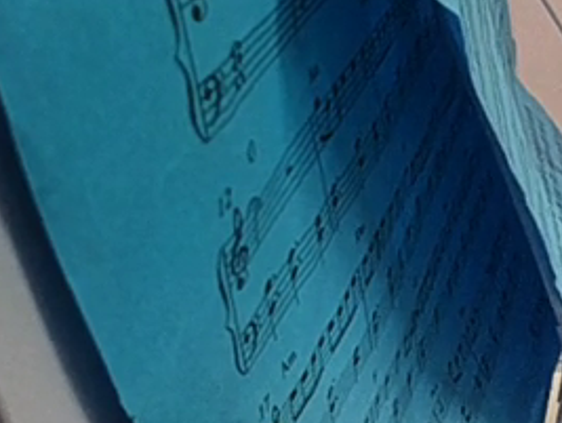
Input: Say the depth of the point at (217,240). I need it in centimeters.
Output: 8.8 cm.
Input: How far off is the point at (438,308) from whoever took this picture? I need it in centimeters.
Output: 16.0 cm.
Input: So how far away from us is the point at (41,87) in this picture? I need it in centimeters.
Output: 5.9 cm.
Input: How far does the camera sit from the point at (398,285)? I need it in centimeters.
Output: 14.4 cm.
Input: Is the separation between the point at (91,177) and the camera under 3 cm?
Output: No.
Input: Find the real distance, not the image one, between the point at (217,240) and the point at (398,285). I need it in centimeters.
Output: 6.6 cm.
